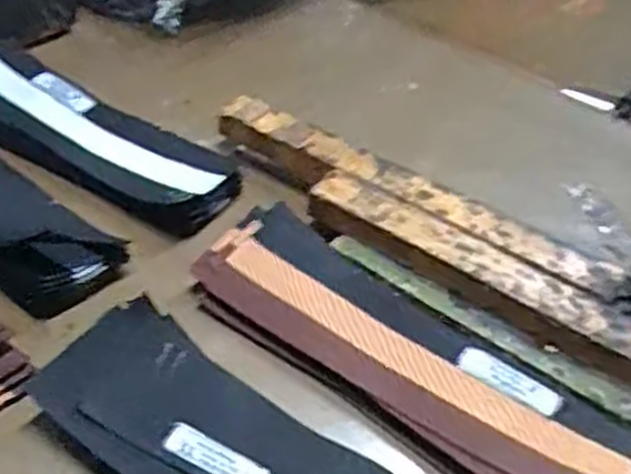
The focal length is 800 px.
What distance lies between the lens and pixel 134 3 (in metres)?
0.845

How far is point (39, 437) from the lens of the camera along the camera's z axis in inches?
17.64

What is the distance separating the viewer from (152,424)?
0.439m

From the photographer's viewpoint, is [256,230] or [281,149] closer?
[256,230]

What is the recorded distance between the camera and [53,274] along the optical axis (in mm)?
552

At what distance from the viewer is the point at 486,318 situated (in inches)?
22.03

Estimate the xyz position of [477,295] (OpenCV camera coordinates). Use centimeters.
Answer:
(10.8, 4.2, 56.4)

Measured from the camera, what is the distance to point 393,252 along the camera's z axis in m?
0.587

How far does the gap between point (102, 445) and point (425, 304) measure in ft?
0.815

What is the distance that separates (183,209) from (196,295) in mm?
84

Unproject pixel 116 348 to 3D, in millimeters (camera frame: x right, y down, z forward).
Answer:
(-119, 66, 461)

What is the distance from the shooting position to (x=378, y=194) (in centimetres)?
61.3

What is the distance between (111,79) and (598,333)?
55.0cm

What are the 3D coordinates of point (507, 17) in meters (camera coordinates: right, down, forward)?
(0.242, -0.280, 1.125)

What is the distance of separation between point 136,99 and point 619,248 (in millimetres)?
508

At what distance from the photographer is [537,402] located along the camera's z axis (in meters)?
0.508

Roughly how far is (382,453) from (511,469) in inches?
2.92

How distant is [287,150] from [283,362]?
193mm

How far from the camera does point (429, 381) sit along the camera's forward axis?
515 mm
